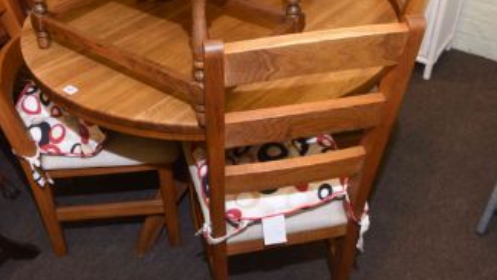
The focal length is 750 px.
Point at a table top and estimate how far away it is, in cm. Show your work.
Position in the image: (175, 43)
Edge pixels: (31, 68), (392, 9)
Span in the image = sqrt((392 - 31)**2 + (68 - 9)**2) = 366 px
True span ~ 97.8 cm
Distance from the camera = focal length * true span / span in the image = 750 * 97.8 / 366 = 200.4 cm
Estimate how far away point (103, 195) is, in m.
2.55
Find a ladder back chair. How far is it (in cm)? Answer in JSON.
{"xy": [9, 118], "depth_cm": 196.2}
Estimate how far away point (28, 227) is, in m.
2.45
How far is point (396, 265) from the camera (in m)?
2.26
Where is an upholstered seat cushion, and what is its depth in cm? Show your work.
Position in the image: (272, 201)
Edge pixels: (191, 178), (343, 205)
Span in the image = sqrt((343 - 191)**2 + (205 - 178)**2) = 154 px
True span ~ 37.5 cm
Distance from the camera = focal length * true span / span in the image = 750 * 37.5 / 154 = 182.6 cm
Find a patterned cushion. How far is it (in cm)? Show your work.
Position in the image: (277, 195)
Edge pixels: (199, 181), (341, 179)
Span in the image = sqrt((341 - 199)**2 + (181 - 179)**2) = 142 px
True span ~ 34.5 cm
Distance from the camera = focal length * true span / span in the image = 750 * 34.5 / 142 = 182.2 cm
